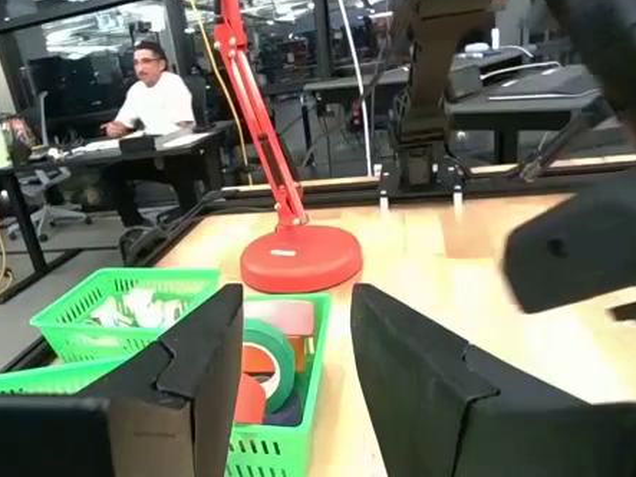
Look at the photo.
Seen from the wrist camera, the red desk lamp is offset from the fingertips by 5cm to the right.
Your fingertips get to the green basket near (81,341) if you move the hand 17cm to the left, 19cm down and 26cm forward.
